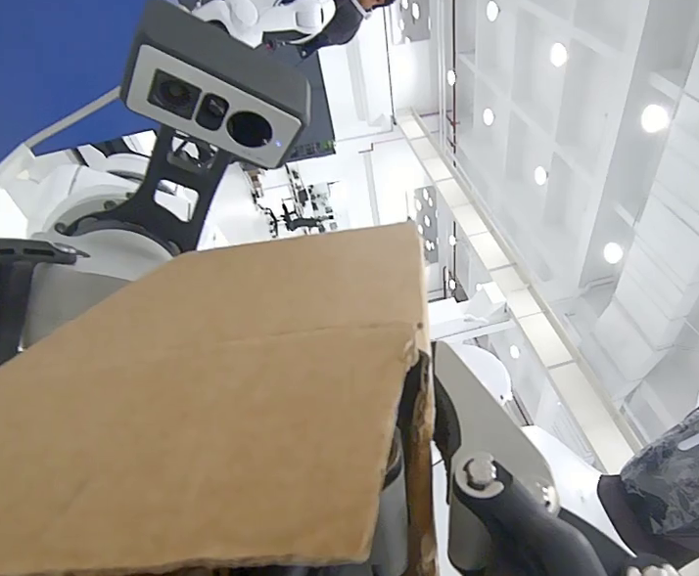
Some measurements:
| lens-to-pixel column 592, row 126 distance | 461 cm |
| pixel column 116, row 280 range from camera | 19 cm |
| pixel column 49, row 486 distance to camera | 7 cm |
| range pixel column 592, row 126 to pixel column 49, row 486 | 544 cm |
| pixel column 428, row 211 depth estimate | 725 cm |
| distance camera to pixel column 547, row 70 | 517 cm |
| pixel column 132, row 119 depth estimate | 142 cm |
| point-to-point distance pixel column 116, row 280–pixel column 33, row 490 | 13 cm |
